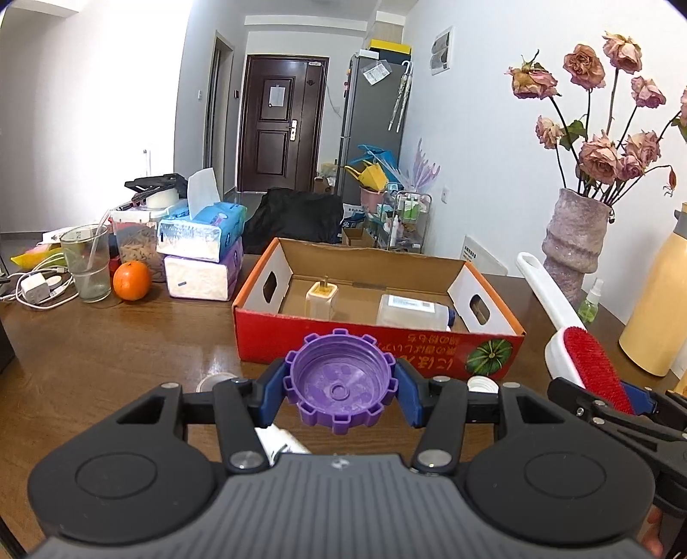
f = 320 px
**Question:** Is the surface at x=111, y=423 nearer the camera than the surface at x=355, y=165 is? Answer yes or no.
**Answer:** yes

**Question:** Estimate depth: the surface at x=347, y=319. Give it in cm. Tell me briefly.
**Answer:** The distance between the lens and the surface at x=347, y=319 is 44.9 cm.

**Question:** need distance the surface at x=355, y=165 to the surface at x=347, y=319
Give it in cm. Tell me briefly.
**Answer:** Straight-line distance, the surface at x=355, y=165 to the surface at x=347, y=319: 248.8 cm.

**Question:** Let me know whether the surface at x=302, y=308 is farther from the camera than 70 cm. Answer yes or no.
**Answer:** no

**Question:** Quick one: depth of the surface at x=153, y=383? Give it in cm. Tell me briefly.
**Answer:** The distance between the lens and the surface at x=153, y=383 is 28.6 cm.

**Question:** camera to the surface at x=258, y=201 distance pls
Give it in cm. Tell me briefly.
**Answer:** The camera sees the surface at x=258, y=201 at a depth of 406.2 cm.

